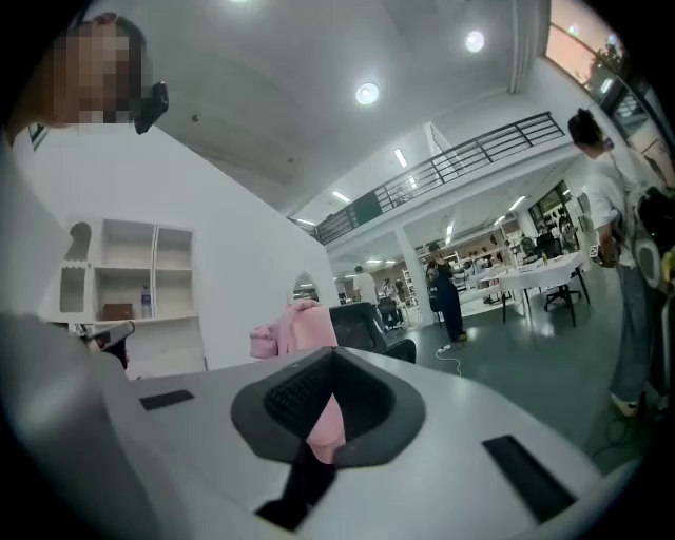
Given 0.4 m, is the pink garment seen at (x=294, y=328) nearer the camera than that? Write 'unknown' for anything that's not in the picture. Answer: Yep
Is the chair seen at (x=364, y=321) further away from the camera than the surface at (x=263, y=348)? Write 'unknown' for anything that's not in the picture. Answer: Yep
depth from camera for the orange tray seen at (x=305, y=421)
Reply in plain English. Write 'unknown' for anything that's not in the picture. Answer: unknown
